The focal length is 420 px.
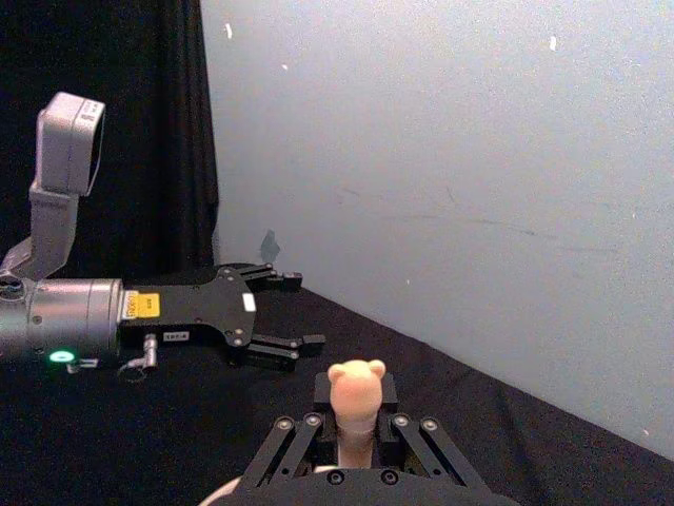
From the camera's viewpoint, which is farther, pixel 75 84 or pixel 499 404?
pixel 75 84

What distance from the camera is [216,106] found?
0.872 metres

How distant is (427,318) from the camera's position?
0.555 m

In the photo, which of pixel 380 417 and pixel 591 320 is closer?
pixel 380 417

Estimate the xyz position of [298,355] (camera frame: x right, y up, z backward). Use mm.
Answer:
(-27, -76, -307)

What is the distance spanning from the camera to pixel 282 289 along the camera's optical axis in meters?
0.383

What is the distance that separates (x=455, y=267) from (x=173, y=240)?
0.657 metres

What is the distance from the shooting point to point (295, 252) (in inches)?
29.45

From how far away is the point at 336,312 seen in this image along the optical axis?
2.118 ft

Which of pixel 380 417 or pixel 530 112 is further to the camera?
pixel 530 112

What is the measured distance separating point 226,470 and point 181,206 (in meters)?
0.664

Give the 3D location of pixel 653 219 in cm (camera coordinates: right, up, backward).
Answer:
(27.7, 2.9, -35.7)

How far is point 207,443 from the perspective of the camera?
1.202 feet

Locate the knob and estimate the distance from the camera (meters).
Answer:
(356, 392), 0.132 meters

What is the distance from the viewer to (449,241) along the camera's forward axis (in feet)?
1.679

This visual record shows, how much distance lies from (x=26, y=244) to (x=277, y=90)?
54.1 cm

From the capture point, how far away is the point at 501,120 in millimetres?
439

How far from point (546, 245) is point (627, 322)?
10.1cm
